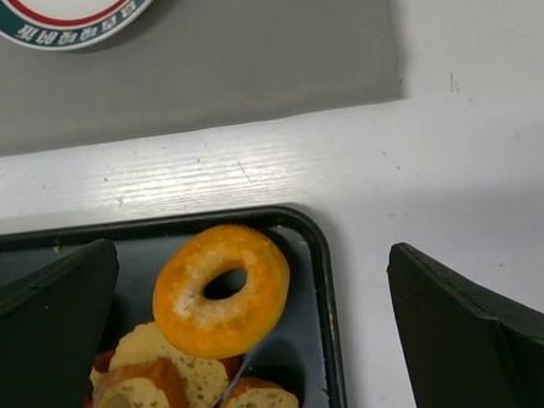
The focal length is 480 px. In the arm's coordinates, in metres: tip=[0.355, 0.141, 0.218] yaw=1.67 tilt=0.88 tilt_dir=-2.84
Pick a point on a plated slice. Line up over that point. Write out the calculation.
Plated slice: at (207, 378)
Where the gripper would land: (329, 214)
Error right in the picture ≈ -0.083 m
Error up in the picture ≈ -0.118 m
Picture right, in the arm's axes = (cos(yaw), sin(yaw)) = (cos(1.67), sin(1.67)) = (-0.099, 0.995)
Picture up, in the arm's axes = (-sin(yaw), cos(yaw)) = (-0.995, -0.099)
Move = error right × picture right + error up × picture up = -0.083 × (-0.099, 0.995) + (-0.118) × (-0.995, -0.099) = (0.126, -0.071) m
New position = tip + move = (0.355, 0.141) + (0.126, -0.071) = (0.481, 0.070) m
Length of the move = √(0.126² + (-0.071)²) = 0.145 m
Lined up before moving (within 0.02 m)? 0.145 ≥ 0.02, so no
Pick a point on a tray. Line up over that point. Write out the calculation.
Tray: at (299, 356)
Where the gripper would land: (329, 214)
Error right in the picture ≈ -0.020 m
Error up in the picture ≈ -0.104 m
Picture right, in the arm's axes = (cos(yaw), sin(yaw)) = (cos(1.67), sin(1.67)) = (-0.099, 0.995)
Picture up, in the arm's axes = (-sin(yaw), cos(yaw)) = (-0.995, -0.099)
Move = error right × picture right + error up × picture up = -0.020 × (-0.099, 0.995) + (-0.104) × (-0.995, -0.099) = (0.105, -0.010) m
New position = tip + move = (0.355, 0.141) + (0.105, -0.010) = (0.460, 0.131) m
Length of the move = √(0.105² + (-0.010)²) = 0.105 m
Lined up before moving (within 0.02 m)? 0.105 ≥ 0.02, so no
